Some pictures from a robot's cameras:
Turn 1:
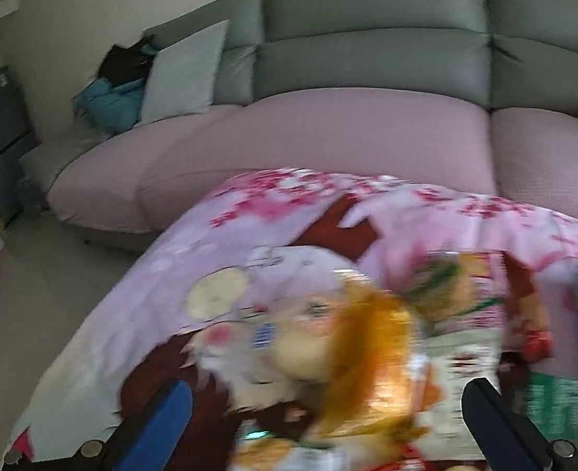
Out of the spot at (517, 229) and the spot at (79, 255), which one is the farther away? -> spot at (79, 255)
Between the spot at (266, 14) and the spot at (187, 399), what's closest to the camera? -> spot at (187, 399)
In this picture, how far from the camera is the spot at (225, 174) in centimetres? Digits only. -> 60.0
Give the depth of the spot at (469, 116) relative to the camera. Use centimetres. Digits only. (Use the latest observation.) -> 65.0
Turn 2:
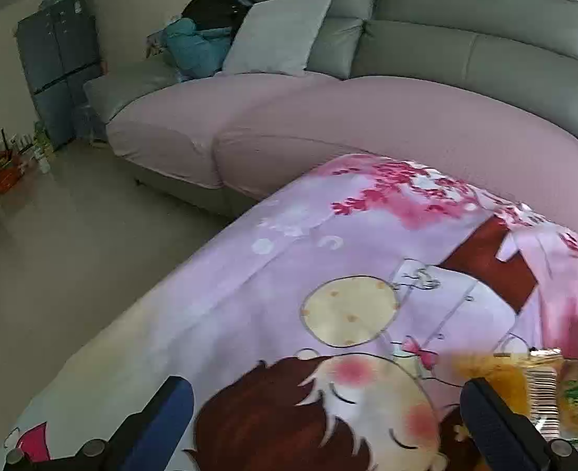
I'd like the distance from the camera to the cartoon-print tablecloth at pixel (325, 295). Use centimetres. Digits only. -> 22.8
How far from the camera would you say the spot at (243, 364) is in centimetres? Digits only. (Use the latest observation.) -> 19.4
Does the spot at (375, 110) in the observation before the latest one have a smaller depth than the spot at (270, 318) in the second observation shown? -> No.
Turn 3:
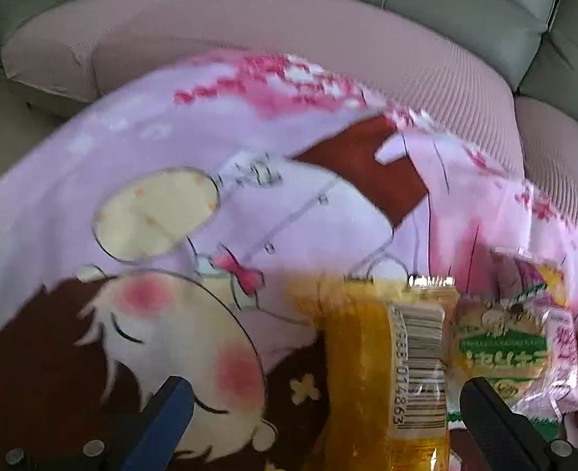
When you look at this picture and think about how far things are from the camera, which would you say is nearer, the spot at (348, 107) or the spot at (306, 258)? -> spot at (306, 258)
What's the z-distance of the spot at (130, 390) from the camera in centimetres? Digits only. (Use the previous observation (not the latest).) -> 18.7
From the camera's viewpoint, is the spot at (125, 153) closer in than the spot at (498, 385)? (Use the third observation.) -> No.
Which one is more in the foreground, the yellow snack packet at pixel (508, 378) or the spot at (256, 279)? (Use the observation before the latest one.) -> yellow snack packet at pixel (508, 378)
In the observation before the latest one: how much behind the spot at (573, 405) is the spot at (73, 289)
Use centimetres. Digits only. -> 93.6
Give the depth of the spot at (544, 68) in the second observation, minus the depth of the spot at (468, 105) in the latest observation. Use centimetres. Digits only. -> 22.0
